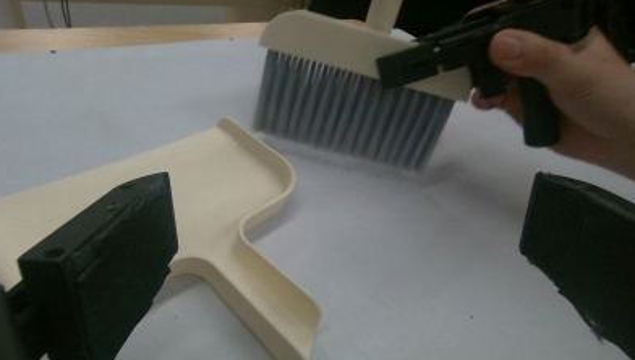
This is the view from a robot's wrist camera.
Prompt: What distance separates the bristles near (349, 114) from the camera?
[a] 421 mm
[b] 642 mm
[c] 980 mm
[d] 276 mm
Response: d

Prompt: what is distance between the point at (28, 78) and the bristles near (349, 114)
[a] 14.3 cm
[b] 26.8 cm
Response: b

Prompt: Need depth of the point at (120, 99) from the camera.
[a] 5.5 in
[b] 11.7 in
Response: b

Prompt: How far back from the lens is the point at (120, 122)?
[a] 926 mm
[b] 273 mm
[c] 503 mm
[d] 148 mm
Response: b

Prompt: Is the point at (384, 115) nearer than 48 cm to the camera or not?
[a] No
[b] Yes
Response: b

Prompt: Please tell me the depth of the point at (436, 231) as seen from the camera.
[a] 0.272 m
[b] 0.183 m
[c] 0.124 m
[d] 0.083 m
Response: a

